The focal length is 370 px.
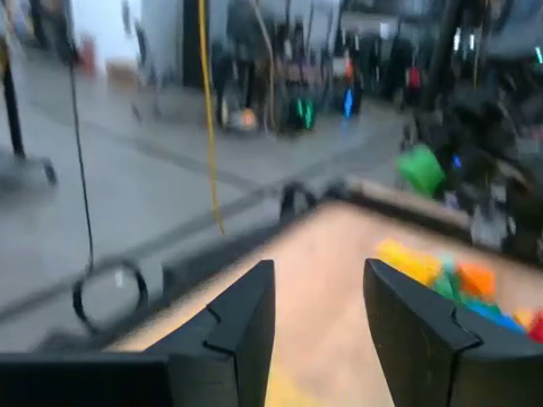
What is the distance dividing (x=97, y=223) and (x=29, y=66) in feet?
13.572

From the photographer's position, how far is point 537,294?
549mm

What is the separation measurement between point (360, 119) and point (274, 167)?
2595mm

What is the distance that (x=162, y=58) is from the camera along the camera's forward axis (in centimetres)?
519.8

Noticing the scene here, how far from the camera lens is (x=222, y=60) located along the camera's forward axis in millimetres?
4493

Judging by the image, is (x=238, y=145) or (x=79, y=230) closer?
(x=79, y=230)

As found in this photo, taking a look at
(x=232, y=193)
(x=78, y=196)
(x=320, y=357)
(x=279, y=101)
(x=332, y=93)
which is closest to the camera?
(x=320, y=357)

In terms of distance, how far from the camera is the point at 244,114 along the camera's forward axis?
4.795m

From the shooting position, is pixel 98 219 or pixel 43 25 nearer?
pixel 98 219

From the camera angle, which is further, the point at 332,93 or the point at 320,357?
the point at 332,93

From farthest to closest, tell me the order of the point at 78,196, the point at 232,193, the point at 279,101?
the point at 279,101 > the point at 232,193 > the point at 78,196

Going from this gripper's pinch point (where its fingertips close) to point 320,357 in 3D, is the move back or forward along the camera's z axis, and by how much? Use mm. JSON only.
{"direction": "forward", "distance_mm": 274}

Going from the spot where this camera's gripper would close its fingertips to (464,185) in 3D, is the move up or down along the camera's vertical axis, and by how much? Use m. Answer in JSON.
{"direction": "up", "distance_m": 0.043}

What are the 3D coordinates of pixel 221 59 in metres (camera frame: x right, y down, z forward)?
(-0.609, -1.755, 4.488)

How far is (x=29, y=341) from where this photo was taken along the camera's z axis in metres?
1.405

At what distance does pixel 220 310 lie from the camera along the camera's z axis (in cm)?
7.3

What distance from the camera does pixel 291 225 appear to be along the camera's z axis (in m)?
0.644

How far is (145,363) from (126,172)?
3.258 meters

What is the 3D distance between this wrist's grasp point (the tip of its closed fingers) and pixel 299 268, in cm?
43.1

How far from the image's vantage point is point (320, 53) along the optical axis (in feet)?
16.410

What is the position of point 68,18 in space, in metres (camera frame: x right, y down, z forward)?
(-2.721, -2.483, 4.988)

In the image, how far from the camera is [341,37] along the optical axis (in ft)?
16.498

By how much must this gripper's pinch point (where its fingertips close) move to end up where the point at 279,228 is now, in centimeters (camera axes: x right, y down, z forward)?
(0.1, 2.2, 50.6)

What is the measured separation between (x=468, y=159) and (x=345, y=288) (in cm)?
23.4

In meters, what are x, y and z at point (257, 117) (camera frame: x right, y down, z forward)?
(-0.182, -1.141, 4.857)

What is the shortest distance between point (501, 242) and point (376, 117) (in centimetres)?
534.0

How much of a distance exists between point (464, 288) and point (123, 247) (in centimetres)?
191.7
